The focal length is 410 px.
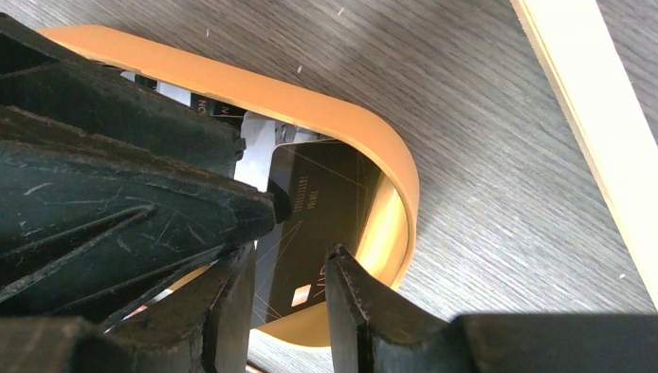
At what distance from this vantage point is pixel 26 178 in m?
0.077

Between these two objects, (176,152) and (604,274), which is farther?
(604,274)

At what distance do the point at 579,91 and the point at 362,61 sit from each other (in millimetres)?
73

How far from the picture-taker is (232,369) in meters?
0.090

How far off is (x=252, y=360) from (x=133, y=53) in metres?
0.192

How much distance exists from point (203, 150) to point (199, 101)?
0.107 feet

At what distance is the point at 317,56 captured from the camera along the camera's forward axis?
0.164 m

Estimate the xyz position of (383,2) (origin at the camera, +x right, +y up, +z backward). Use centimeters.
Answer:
(1.9, 6.6, -15.0)

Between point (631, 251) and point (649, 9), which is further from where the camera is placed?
point (631, 251)

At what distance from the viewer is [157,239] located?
101 mm

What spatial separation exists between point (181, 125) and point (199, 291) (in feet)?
0.188

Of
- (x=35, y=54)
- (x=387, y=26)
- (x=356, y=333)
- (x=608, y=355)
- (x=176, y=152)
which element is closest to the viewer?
(x=608, y=355)

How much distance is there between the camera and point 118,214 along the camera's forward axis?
0.092 metres

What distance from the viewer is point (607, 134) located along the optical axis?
0.132m

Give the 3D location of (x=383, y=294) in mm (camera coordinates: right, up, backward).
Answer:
(12, -25, -94)

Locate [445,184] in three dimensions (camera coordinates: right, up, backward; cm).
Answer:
(4.7, 0.1, -17.3)

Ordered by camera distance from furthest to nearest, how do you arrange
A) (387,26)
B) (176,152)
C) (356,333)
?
(387,26), (176,152), (356,333)

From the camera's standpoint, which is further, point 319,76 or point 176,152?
point 319,76

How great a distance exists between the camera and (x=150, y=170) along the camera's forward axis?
0.090 metres

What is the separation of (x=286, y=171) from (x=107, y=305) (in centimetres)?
7.6

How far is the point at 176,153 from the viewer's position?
13.1 cm

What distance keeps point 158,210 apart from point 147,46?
0.095 m

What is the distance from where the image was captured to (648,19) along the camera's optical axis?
0.133 meters
